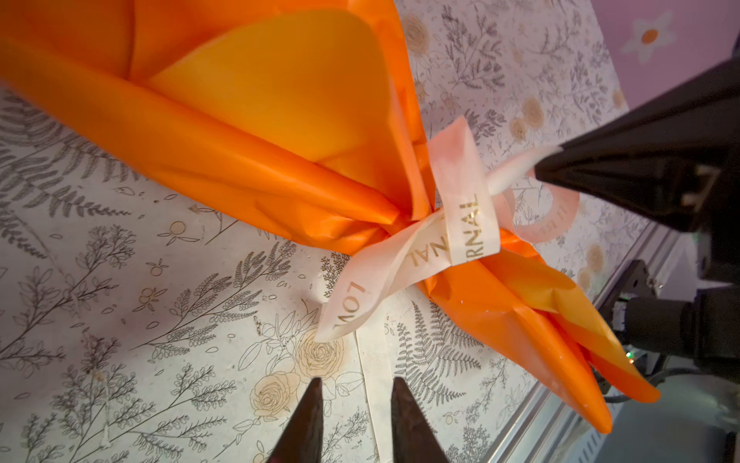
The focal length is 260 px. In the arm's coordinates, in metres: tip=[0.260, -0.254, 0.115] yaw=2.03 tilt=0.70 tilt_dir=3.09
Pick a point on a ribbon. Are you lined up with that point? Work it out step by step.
Ribbon: at (453, 237)
Spot straight below the gripper: (301, 335)
Gap right in the picture ≈ 0.065 m
Gap up in the picture ≈ 0.058 m
Picture right, in the arm's axes = (cos(yaw), sin(yaw)) = (cos(2.03), sin(2.03)) = (-0.443, 0.896)
Picture up, in the arm's axes = (-sin(yaw), cos(yaw)) = (-0.896, -0.443)
Move = gap right · picture right + gap up · picture up = 0.065 · (-0.443, 0.896) + 0.058 · (-0.896, -0.443) = (-0.081, 0.033) m
Goal = tip + move = (0.260, -0.254) + (-0.081, 0.033) = (0.179, -0.221) m
Distance to move = √((-0.081)² + 0.033²) = 0.087 m
Lined up (within 0.02 m)? 0.087 ≥ 0.02, so no
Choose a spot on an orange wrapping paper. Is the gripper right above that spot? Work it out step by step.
Orange wrapping paper: at (253, 102)
Spot straight below the gripper: (301, 335)
Gap right in the picture ≈ -0.039 m
Gap up in the picture ≈ 0.104 m
Picture right, in the arm's axes = (cos(yaw), sin(yaw)) = (cos(2.03), sin(2.03)) = (-0.443, 0.896)
Picture up, in the arm's axes = (-sin(yaw), cos(yaw)) = (-0.896, -0.443)
Move = gap right · picture right + gap up · picture up = -0.039 · (-0.443, 0.896) + 0.104 · (-0.896, -0.443) = (-0.076, -0.081) m
Goal = tip + move = (0.260, -0.254) + (-0.076, -0.081) = (0.184, -0.335) m
Distance to move = √((-0.076)² + (-0.081)²) = 0.111 m
Lined up (within 0.02 m)? 0.111 ≥ 0.02, so no
